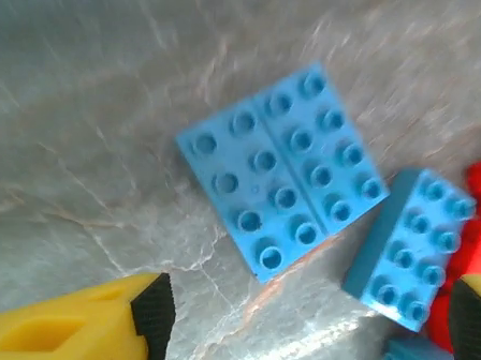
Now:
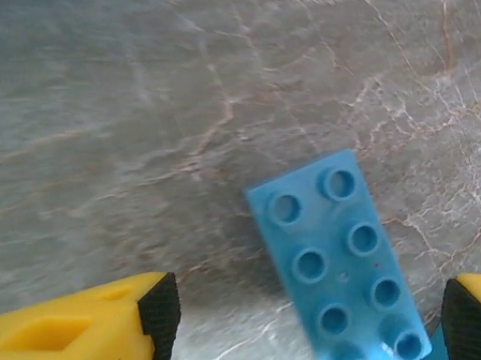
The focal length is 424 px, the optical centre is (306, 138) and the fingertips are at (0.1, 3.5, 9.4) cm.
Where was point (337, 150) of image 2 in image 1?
[305, 71]
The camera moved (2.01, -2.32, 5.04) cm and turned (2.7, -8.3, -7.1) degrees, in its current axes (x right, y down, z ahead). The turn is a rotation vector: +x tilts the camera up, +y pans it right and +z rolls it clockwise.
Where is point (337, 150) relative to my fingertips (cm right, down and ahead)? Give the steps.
Match in image 1: (305, 71)
Lens distortion: small
Without the rotation = (305, 71) rotated by (-2.7, 8.3, 7.1) degrees = (374, 95)
Shift in y = 95 - 150 = -55 px
Pixels from centre = 95 - 138 = -43 px
Depth = (focal length * move down - pixels from centre * move ahead) / shift = (424 * (-2.32) - (-43) * 5.04) / (-55) = (-983.68 - (-216.72)) / (-55) = -766.96 / (-55) = 13.9 cm
Right of the camera = (x - centre x) * depth / focal length = (337 - 306) * 13.9 / 424 = 1.0 cm
Down from the camera = (y - centre y) * depth / focal length = (150 - 138) * 13.9 / 424 = 0.4 cm
From the fingertips = (right, down, depth) - fingertips = (1.0, 0.4, 13.9) - (0.1, 3.5, 9.4) = (0.9, -3.1, 4.5) cm
If I closed now, would that point be between the fingertips? no
